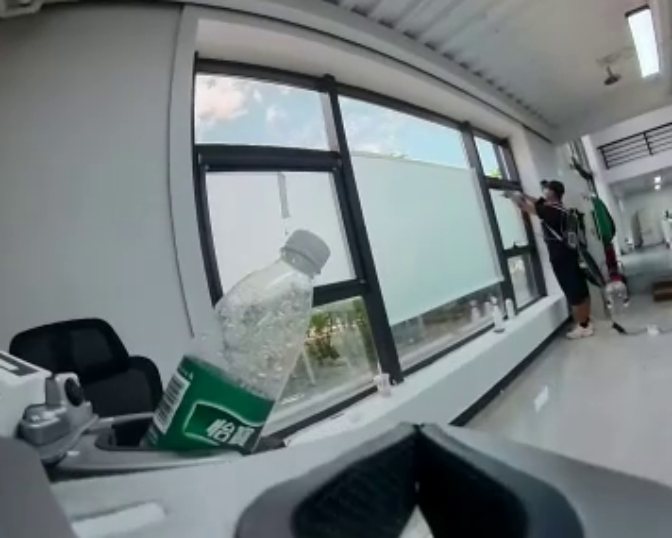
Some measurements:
camera to the bottle at (233,352) distance pls
Reply in plain English.

Approximately 0.16 meters.

camera to the point at (503,280) distance pls
Reply in plain English.

Approximately 2.55 meters.

camera to the point at (380,363) distance pls
Reply in plain English.

Approximately 1.74 meters.

camera to the point at (176,146) distance pls
Reply in plain English.

Approximately 1.14 meters.

camera to the point at (333,242) distance pls
Reply in plain English.

Approximately 1.76 meters.

camera to the point at (274,193) distance pls
Reply in plain English.

Approximately 1.65 meters.

